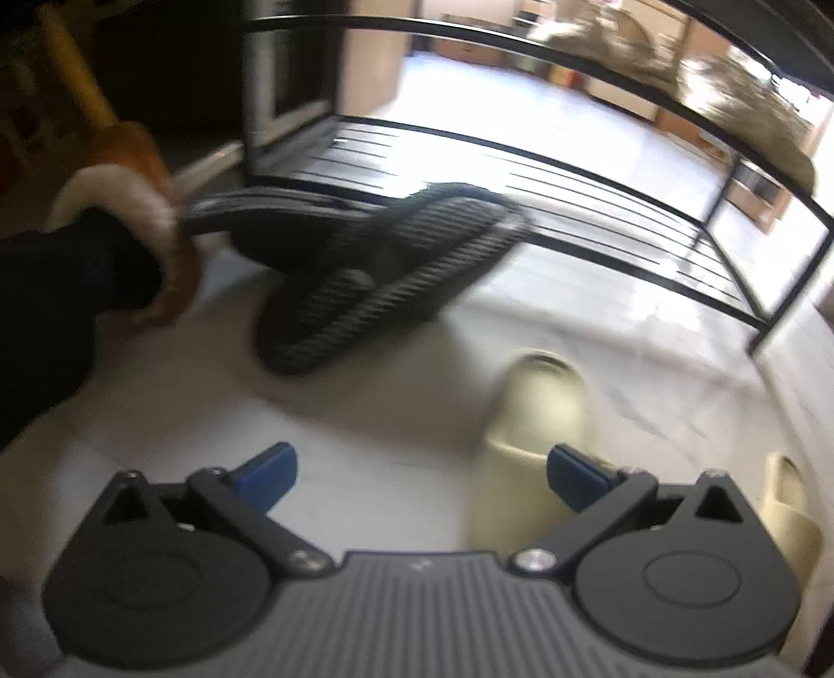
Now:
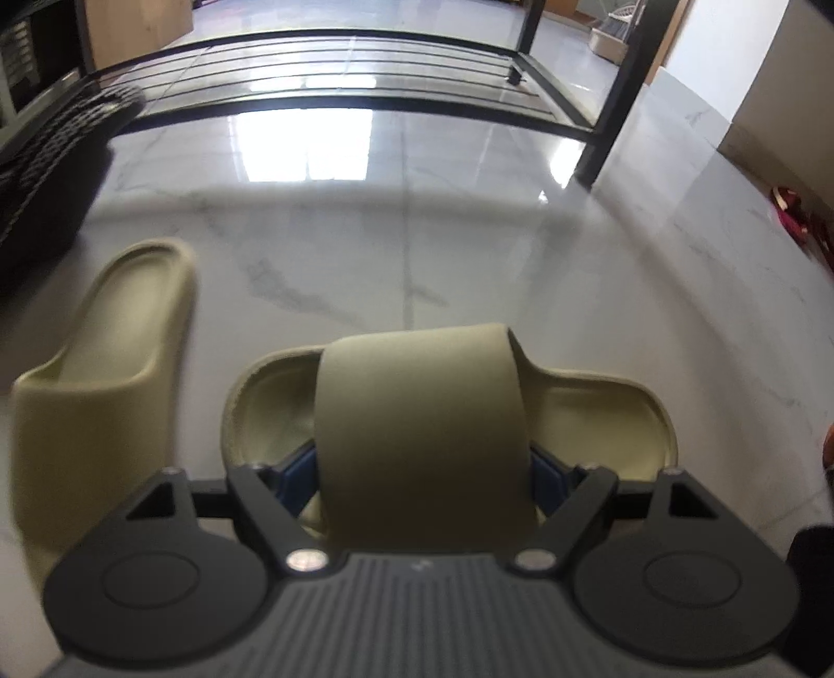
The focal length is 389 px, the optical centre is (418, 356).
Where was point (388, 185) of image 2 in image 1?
[673, 350]
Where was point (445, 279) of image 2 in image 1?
[714, 428]
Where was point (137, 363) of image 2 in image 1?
hidden
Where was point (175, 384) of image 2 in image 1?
hidden
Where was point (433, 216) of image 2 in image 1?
[700, 381]
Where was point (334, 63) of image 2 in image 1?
[583, 198]
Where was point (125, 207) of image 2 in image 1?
[483, 299]
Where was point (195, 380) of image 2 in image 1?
hidden
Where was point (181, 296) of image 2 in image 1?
[582, 409]
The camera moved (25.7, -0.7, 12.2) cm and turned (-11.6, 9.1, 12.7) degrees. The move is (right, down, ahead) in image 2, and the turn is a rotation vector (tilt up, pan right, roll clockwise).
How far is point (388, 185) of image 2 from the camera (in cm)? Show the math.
In image 1: (673, 350)
Lens distortion: too large to triangulate
Depth: about 31.4 cm
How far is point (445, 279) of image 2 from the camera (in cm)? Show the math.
In image 1: (714, 428)
Lens distortion: too large to triangulate
Depth: about 26.7 cm
